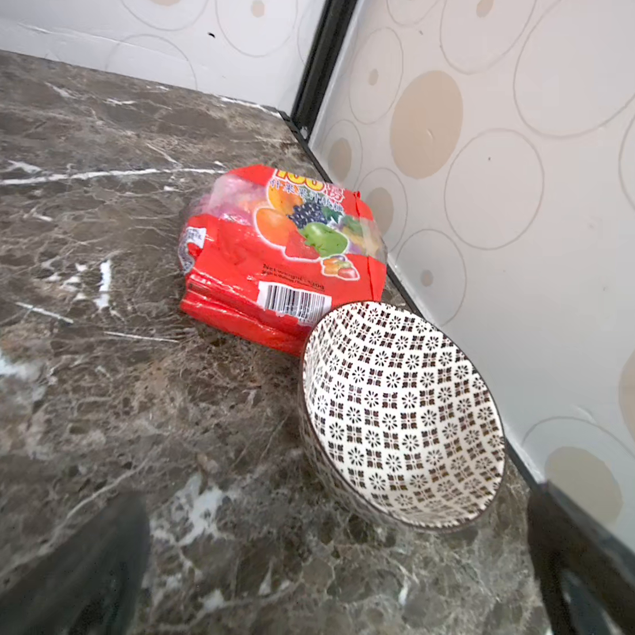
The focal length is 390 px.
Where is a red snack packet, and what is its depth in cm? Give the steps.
Pixel: (284, 254)
Edge pixels: (184, 226), (381, 292)
Span in pixels = sqrt((381 - 184)^2 + (292 - 226)^2) = 208 px
Physical span ≈ 13.6 cm
Depth = focal length * physical span / span in pixels = 390 * 13.6 / 208 = 25.5 cm
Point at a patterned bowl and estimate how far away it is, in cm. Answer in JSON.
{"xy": [403, 416], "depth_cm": 24.5}
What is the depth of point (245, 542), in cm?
18.1
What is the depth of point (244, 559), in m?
0.18
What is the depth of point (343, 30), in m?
0.52
